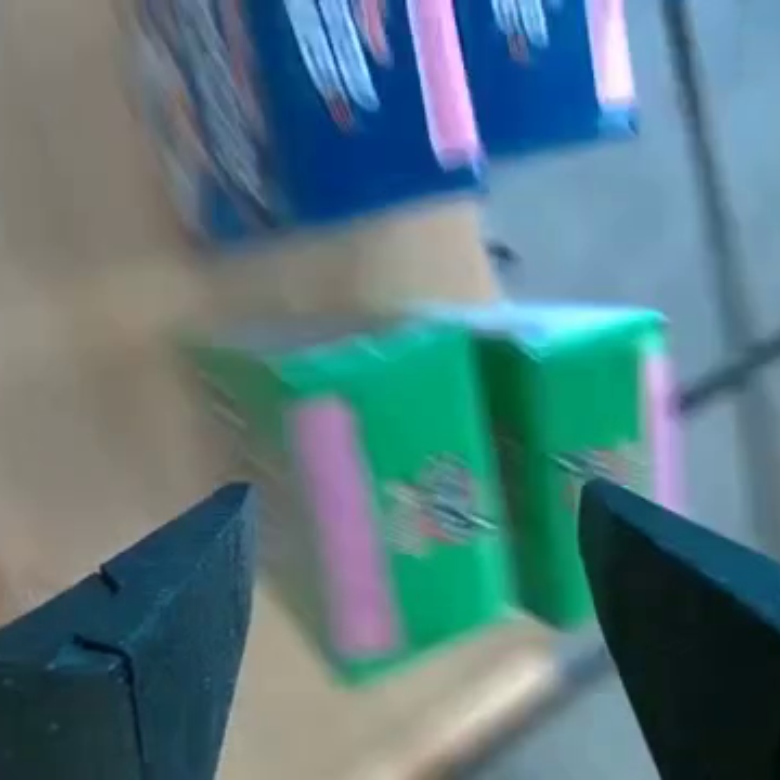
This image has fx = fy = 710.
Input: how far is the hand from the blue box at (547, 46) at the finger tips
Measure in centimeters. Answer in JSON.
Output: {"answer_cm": 9.7}
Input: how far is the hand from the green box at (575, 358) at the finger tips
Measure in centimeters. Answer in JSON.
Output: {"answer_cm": 6.3}
